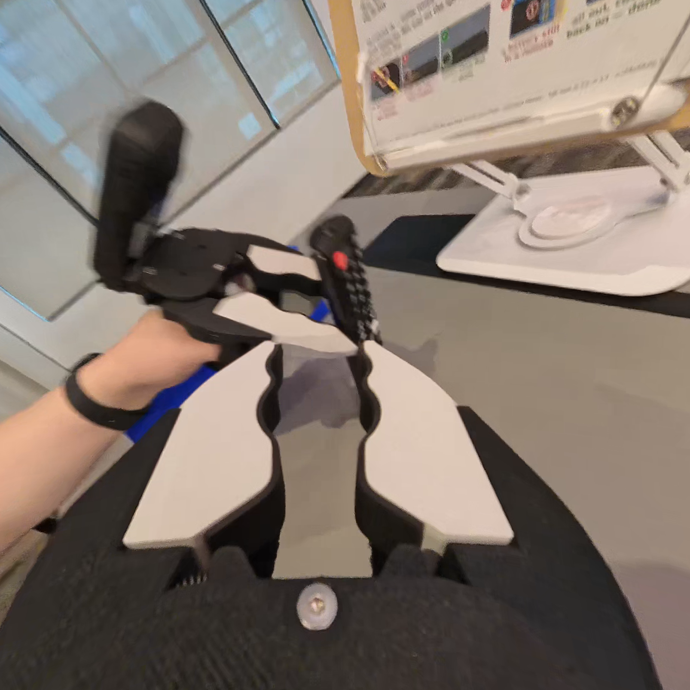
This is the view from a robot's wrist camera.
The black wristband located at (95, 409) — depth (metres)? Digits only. 0.26
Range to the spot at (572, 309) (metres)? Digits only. 0.30
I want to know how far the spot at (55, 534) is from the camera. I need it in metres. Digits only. 0.06
